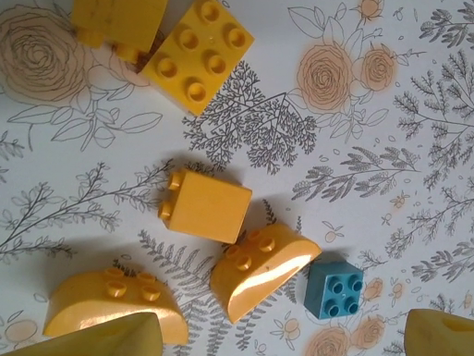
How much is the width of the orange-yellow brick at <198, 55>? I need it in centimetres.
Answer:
Roughly 3.1 centimetres.
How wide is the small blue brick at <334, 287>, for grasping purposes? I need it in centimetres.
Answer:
3.6 centimetres wide.
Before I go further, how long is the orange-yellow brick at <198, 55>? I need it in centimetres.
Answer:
close to 4.7 centimetres
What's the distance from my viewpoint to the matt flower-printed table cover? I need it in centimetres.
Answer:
About 24.9 centimetres from the camera.
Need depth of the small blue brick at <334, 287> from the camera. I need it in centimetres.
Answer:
About 22.8 centimetres.
